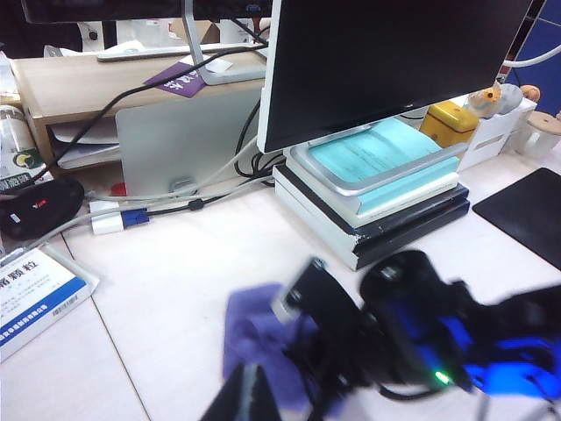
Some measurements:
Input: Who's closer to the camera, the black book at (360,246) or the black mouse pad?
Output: the black book
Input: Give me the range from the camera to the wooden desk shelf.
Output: about 59.8 cm
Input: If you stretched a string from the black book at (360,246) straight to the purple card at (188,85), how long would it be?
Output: about 38.5 cm
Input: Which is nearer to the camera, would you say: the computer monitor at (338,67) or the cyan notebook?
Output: the computer monitor
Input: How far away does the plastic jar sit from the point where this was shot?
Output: about 59.3 cm
